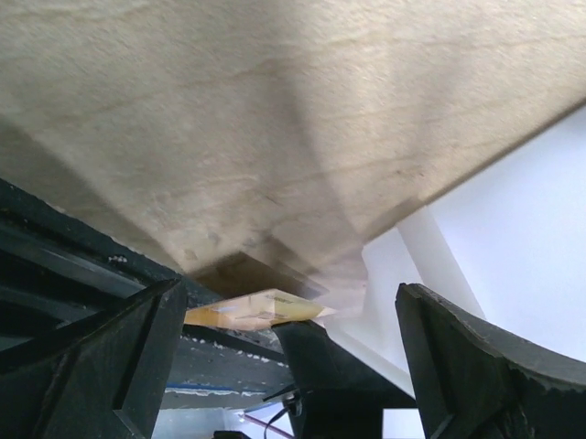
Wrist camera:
Looking through the camera, the surface at (354, 129) is about 107 mm away.
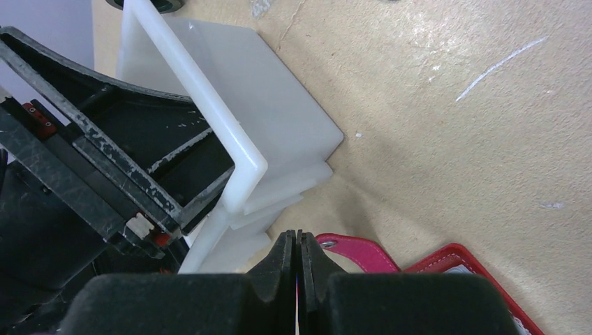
Looking through the camera, the surface at (499, 289) is about 136 mm away.
